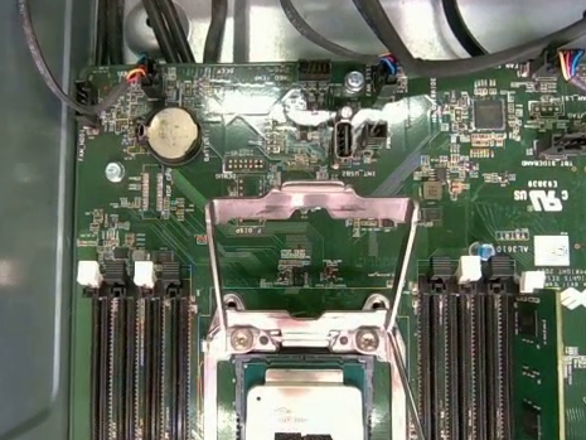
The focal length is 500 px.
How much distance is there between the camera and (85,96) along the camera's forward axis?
19.0cm

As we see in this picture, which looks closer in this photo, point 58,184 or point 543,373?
point 543,373

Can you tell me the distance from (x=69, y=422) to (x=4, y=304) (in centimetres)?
6.2

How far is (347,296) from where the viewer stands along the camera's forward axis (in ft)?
0.626

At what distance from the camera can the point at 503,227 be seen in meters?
0.195

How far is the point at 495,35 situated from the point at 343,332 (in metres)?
0.140

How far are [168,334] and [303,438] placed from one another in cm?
6.7

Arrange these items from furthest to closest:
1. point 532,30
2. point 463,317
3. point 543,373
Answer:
point 532,30 → point 463,317 → point 543,373

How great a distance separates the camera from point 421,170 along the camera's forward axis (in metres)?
0.197

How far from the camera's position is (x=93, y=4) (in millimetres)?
213

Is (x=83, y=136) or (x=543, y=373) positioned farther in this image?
(x=83, y=136)

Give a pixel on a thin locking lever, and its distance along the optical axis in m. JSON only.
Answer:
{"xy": [407, 393], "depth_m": 0.184}

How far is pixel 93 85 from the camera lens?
7.79 inches

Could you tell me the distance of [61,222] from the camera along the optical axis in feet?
0.613

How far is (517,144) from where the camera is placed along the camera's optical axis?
0.650 feet

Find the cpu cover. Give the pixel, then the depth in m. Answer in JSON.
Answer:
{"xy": [310, 201], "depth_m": 0.138}

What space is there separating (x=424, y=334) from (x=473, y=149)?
0.074 metres

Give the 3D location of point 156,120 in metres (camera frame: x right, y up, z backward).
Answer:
(-0.053, 0.038, -0.192)

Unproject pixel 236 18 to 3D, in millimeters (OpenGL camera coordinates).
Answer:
(-25, 87, -219)
